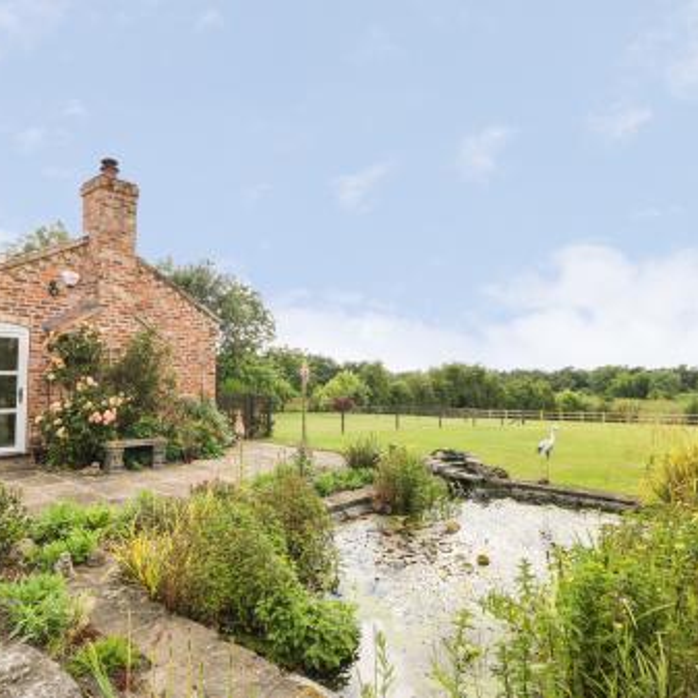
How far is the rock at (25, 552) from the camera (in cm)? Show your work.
Edges: (23, 537), (23, 568)
True size ≈ 25.4 cm
Apparent size = 568 − 537 = 31 px
Focal length ≈ 500 px
Depth = focal length × true size ÷ apparent size = 500 × 25.4 ÷ 31 = 409.7 cm
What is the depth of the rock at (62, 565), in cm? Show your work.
Edges: (66, 551), (66, 578)
True size ≈ 21.8 cm
Apparent size = 578 − 551 = 27 px
Depth = focal length × true size ÷ apparent size = 500 × 21.8 ÷ 27 = 403.7 cm
